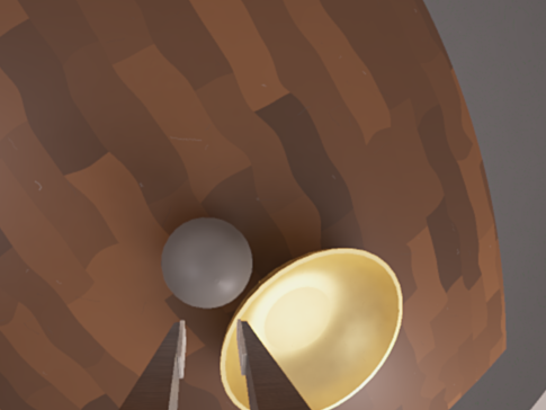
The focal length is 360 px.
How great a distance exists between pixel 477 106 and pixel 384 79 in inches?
60.86

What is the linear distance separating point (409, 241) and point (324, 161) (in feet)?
0.40

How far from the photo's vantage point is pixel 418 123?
0.30 m

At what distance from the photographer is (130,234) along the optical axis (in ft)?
0.73

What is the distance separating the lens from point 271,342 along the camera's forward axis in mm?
281

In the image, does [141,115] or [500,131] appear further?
[500,131]

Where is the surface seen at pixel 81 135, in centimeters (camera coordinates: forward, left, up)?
(19.8, 11.9, 4.4)

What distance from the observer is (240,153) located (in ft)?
0.79

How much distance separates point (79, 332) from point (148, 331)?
0.171 feet

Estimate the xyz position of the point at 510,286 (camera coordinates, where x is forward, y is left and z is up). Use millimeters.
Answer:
(1941, -1558, -511)

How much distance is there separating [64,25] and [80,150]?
0.08 m

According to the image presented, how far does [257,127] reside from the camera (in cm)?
24.2

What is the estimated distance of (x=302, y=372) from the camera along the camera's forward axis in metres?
0.29

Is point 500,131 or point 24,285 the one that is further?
point 500,131

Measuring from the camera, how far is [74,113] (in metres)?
0.19

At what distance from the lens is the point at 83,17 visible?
0.18m

